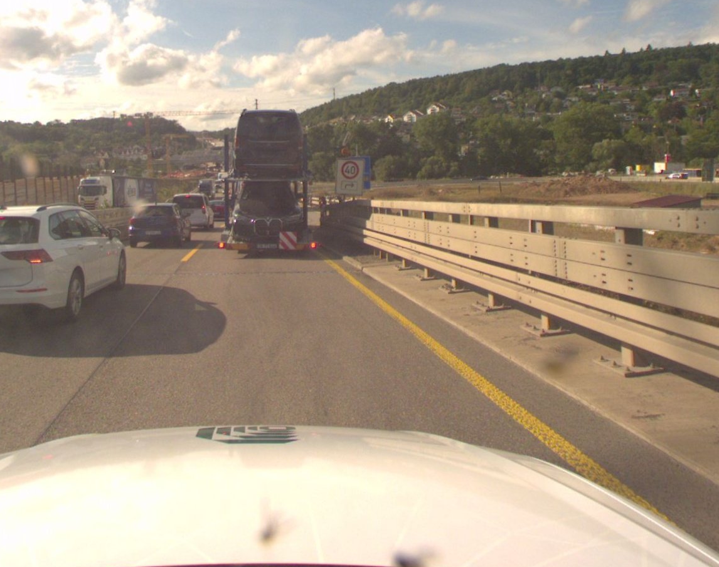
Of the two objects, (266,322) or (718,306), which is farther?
(266,322)

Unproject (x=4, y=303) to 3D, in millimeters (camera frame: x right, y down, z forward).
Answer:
(-3749, 251, 5918)

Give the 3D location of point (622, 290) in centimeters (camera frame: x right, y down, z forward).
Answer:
(193, 2, 521)

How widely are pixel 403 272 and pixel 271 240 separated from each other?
236 inches

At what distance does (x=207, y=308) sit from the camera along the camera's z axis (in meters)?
8.25

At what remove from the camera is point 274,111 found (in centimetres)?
1492

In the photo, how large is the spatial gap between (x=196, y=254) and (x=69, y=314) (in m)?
9.67

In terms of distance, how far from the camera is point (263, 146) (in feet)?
49.4

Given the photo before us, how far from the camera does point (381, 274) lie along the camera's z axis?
11.3 metres

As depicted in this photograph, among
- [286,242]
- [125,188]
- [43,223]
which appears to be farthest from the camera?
[125,188]

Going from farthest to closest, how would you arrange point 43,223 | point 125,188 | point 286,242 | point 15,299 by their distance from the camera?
point 125,188, point 286,242, point 43,223, point 15,299

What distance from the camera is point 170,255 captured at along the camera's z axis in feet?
51.1

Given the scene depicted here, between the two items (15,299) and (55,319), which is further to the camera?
(55,319)

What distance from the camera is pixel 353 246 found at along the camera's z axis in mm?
17048

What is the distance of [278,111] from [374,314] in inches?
344

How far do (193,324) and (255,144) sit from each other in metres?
8.82

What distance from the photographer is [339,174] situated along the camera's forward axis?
89.1ft

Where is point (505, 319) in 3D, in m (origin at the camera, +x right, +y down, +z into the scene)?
(1.55, 0.36, 7.45)

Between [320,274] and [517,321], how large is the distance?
17.4 feet

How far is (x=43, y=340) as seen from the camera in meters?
6.16

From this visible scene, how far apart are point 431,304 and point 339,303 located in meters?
1.26

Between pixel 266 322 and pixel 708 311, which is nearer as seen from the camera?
pixel 708 311

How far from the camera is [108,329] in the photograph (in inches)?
268
